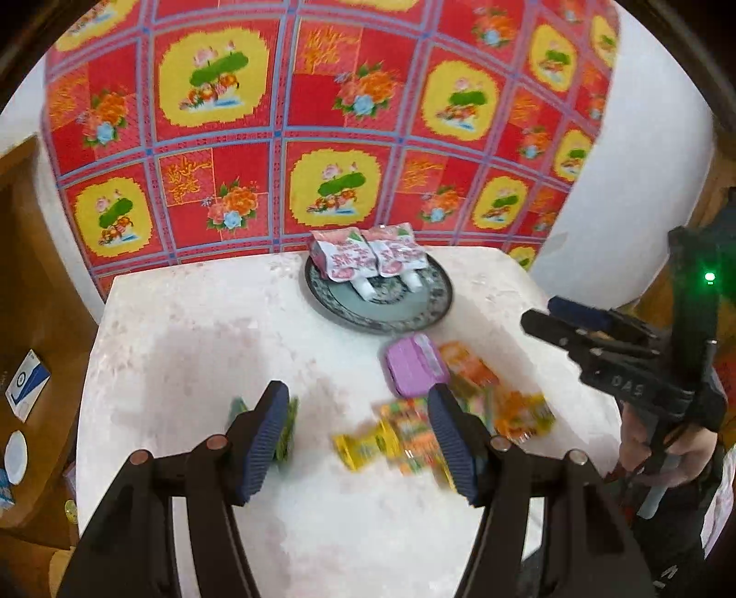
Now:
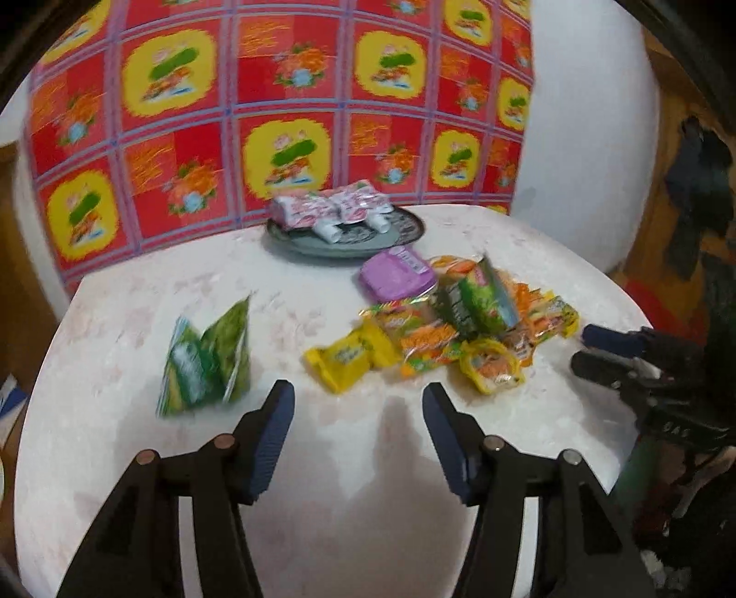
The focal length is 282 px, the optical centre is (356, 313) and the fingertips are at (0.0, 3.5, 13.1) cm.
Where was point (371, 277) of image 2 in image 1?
[394, 365]
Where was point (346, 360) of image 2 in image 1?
[365, 454]
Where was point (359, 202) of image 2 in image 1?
[398, 254]
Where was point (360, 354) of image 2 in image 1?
[376, 453]
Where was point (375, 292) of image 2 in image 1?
[395, 380]
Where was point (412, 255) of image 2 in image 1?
[434, 352]
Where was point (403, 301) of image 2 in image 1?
[416, 401]
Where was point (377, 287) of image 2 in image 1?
[397, 377]
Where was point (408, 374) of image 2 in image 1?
[407, 470]
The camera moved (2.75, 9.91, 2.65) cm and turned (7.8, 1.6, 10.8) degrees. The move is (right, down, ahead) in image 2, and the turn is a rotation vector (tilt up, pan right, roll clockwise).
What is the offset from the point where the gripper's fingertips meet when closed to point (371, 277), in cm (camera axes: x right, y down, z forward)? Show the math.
Match in image 1: (394, 365)
Lens distortion: small
Without the rotation = (394, 365) rotated by (-7.8, -1.6, -10.8) degrees = (400, 398)
Shift in y = 398 - 277 = 121 px
Pixels from centre = 398 - 313 = 85 px
Depth = (focal length × move down - pixels from centre × move ahead) / shift = (282 × 9.91 - 85 × 2.65) / 121 = (2794.62 - 225.25) / 121 = 2569.37 / 121 = 21.2 cm
Right of the camera = (x - centre x) × depth / focal length = (371 - 356) × 21.2 / 282 = 1.1 cm
Down from the camera = (y - centre y) × depth / focal length = (277 - 313) × 21.2 / 282 = -2.7 cm
From the fingertips = (right, down, depth) - fingertips = (1.1, -2.7, 21.2) - (0.0, 3.5, 13.1) = (1.1, -6.2, 8.1) cm
Would closing now pinch that exact spot? no
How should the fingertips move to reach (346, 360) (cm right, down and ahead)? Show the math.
Match in image 1: (365, 454)
Lens distortion: too large to triangulate
Estimated depth ≈ 14.7 cm
Right of the camera = (x - centre x) × depth / focal length = (346 - 356) × 14.7 / 282 = -0.5 cm
Down from the camera = (y - centre y) × depth / focal length = (360 - 313) × 14.7 / 282 = 2.4 cm
From the fingertips = (right, down, depth) - fingertips = (-0.5, 2.4, 14.7) - (0.0, 3.5, 13.1) = (-0.5, -1.1, 1.6) cm
Would closing now pinch that exact spot? no
